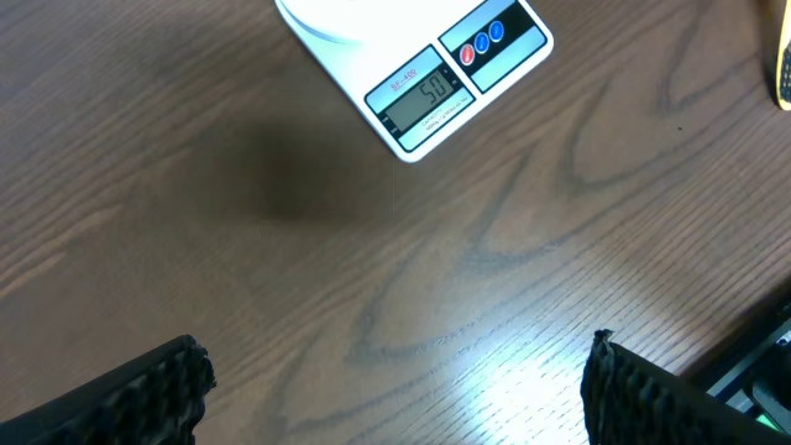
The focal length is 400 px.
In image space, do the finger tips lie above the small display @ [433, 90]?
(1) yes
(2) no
2
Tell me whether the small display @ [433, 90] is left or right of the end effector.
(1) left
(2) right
2
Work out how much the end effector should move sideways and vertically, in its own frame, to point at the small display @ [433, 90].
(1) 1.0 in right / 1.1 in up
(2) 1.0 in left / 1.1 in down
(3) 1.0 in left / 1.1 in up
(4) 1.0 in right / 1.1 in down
1
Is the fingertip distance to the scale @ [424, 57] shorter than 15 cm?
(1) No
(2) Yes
1
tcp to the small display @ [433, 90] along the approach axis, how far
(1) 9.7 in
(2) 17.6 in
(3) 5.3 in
1
